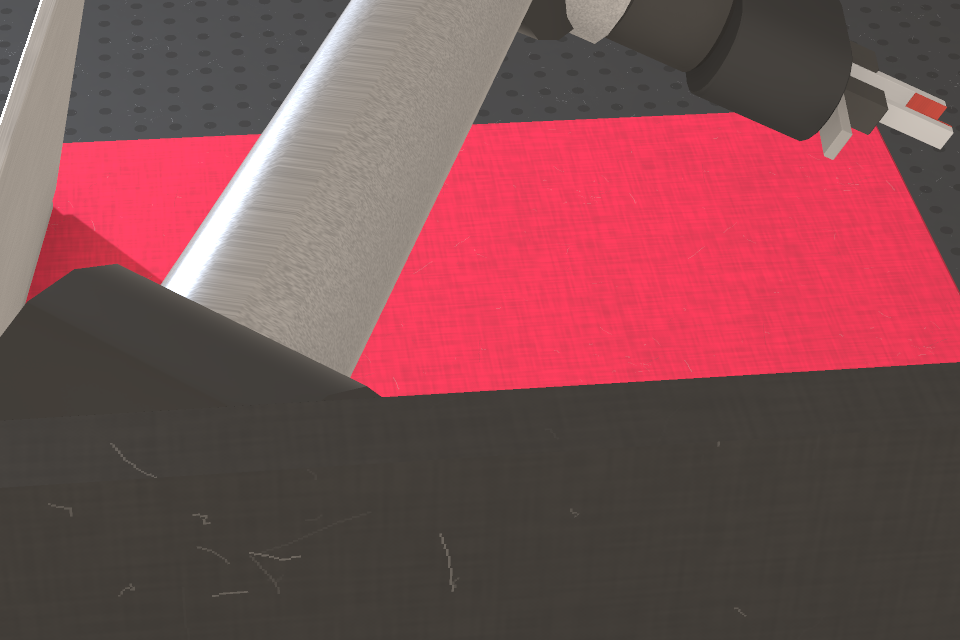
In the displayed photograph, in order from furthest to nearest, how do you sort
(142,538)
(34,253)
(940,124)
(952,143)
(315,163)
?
(952,143)
(34,253)
(940,124)
(315,163)
(142,538)

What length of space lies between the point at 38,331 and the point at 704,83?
513 millimetres

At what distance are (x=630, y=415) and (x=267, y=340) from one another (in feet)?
0.75

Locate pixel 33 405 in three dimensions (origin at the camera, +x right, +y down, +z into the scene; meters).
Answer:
(-0.128, 0.024, 0.649)

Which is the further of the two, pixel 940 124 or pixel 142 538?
pixel 940 124

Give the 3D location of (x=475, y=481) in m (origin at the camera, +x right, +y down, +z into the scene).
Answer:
(-0.001, 0.032, 0.450)

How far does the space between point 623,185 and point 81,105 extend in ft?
4.35

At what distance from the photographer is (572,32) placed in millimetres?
1099

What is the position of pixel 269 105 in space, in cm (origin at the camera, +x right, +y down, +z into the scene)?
(-23.8, -24.3, 257.3)

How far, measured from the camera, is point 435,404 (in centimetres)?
45.9

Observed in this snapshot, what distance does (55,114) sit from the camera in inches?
47.04

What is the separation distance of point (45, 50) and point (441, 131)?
10.80 inches

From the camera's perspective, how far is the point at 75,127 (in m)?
2.52

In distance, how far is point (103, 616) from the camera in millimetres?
459

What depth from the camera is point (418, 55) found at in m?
0.87

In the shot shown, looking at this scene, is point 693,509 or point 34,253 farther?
point 34,253

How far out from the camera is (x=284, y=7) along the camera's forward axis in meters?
2.75

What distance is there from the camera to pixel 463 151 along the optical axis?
1380 mm

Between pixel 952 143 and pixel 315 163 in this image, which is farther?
pixel 952 143

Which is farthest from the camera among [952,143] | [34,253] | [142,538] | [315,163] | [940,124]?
[952,143]

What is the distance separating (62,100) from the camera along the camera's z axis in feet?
4.02

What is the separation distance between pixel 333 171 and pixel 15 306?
45.3 cm

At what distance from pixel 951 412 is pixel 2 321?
733 mm
